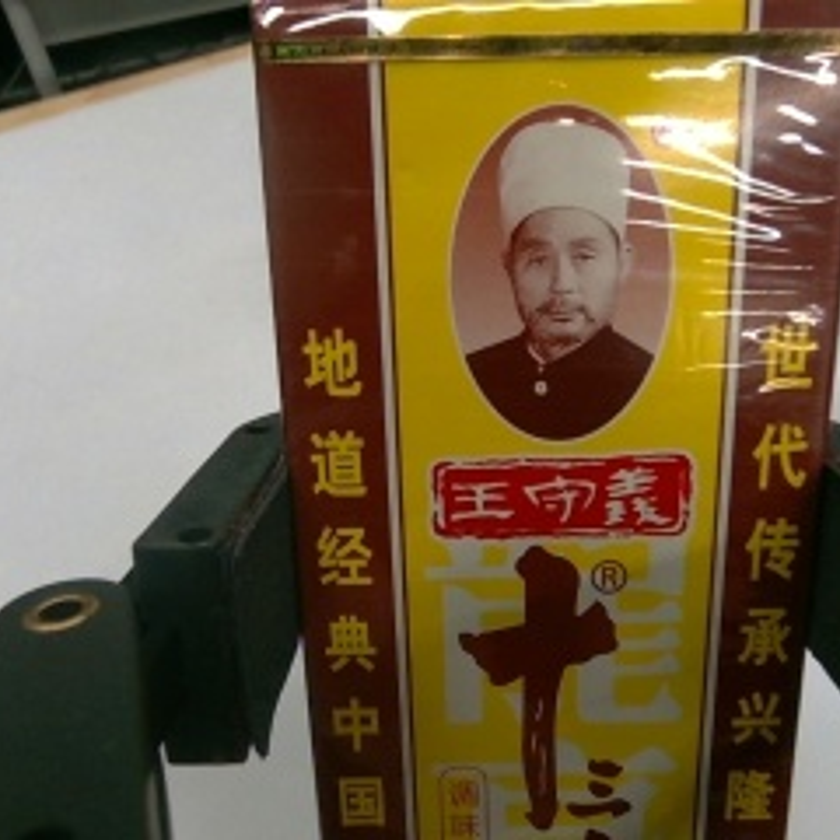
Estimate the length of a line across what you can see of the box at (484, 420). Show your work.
Real size ≈ 5.4 cm
Edges: (285, 420), (827, 420)
Size in pixels = 827 − 285 = 542 px
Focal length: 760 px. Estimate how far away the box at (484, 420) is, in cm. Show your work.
Depth = focal length × real size / size in pixels = 760 × 5.4 / 542 = 7.6 cm
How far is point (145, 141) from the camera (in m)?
0.359
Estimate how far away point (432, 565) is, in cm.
7.8
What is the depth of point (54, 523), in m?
0.218
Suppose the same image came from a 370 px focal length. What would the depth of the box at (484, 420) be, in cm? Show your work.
Depth = focal length × real size / size in pixels = 370 × 5.4 / 542 = 3.7 cm
